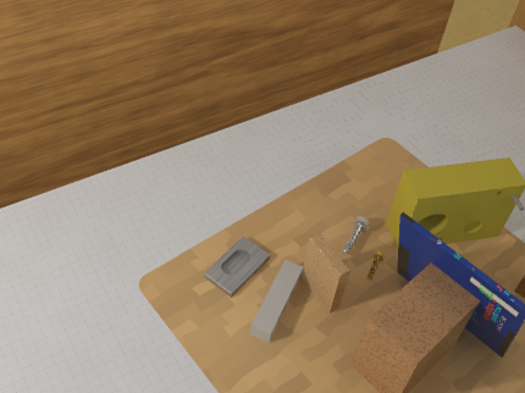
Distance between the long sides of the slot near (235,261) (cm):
1.9
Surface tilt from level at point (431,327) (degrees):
0
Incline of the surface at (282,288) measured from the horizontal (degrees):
1
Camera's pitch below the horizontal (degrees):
49
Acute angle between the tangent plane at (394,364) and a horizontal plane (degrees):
90
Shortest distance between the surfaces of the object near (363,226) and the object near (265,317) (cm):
5.4
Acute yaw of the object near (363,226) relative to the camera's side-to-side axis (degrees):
61
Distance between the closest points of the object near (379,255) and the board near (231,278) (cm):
10.7
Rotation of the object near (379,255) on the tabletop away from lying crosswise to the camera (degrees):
66
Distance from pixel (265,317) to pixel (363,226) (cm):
17.0
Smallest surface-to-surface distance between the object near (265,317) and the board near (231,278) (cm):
1.9
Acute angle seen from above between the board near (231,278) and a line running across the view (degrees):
52
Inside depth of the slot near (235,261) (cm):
0.7
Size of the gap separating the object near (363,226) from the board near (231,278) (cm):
7.9
